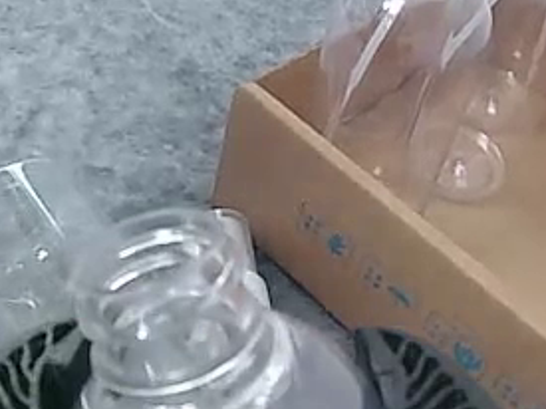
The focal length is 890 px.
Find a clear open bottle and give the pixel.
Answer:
[191,370]

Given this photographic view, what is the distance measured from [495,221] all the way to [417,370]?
0.207m

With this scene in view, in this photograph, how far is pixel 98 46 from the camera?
0.331 m

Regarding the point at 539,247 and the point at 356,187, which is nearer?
the point at 356,187

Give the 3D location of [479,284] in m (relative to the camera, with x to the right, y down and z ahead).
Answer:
(0.049, 0.019, 0.214)

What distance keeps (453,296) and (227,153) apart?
8.3 cm

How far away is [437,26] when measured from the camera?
0.226 metres

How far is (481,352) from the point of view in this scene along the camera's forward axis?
0.226 meters

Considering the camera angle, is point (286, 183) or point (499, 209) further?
point (499, 209)

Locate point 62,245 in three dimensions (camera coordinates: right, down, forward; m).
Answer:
(-0.063, 0.012, 0.266)

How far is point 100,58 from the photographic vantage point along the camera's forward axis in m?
0.327

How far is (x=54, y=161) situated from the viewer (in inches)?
11.40

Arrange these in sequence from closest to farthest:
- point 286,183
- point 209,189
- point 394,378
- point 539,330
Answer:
point 394,378, point 539,330, point 286,183, point 209,189

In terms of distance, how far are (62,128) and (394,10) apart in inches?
5.08

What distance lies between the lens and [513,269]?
30.1 cm

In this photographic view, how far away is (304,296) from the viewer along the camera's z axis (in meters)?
0.274

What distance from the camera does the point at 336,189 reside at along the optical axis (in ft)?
0.773

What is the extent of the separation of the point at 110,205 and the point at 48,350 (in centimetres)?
16.8
